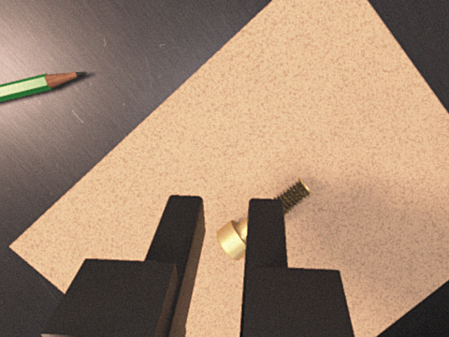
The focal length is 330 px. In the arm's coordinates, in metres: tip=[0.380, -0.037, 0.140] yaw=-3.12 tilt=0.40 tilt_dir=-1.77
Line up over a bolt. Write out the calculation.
Bolt: at (237, 233)
Where the gripper would land: (227, 175)
Gap right in the picture ≈ 0.004 m
Gap up in the picture ≈ -0.025 m
Picture right, in the arm's axes = (cos(yaw), sin(yaw)) = (cos(-3.12), sin(-3.12)) = (-1.000, -0.022)
Picture up, in the arm's axes = (-sin(yaw), cos(yaw)) = (0.022, -1.000)
Move = gap right × picture right + gap up × picture up = 0.004 × (-1.000, -0.022) + (-0.025) × (0.022, -1.000) = (-0.005, 0.025) m
Target = tip + move = (0.380, -0.037) + (-0.005, 0.025) = (0.375, -0.012) m
Distance to move = √((-0.005)² + 0.025²) = 0.025 m
Lined up before the move (within 0.02 m)? 0.025 ≥ 0.02, so no
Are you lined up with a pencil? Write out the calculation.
Pencil: at (9, 91)
Where the gripper would land: (227, 175)
Gap right in the picture ≈ -0.143 m
Gap up in the picture ≈ 0.040 m
Picture right, in the arm's axes = (cos(yaw), sin(yaw)) = (cos(-3.12), sin(-3.12)) = (-1.000, -0.022)
Picture up, in the arm's axes = (-sin(yaw), cos(yaw)) = (0.022, -1.000)
Move = gap right × picture right + gap up × picture up = -0.143 × (-1.000, -0.022) + 0.040 × (0.022, -1.000) = (0.144, -0.037) m
Target = tip + move = (0.380, -0.037) + (0.144, -0.037) = (0.524, -0.074) m
Distance to move = √(0.144² + (-0.037)²) = 0.149 m
Lined up (within 0.02 m)? 0.149 ≥ 0.02, so no
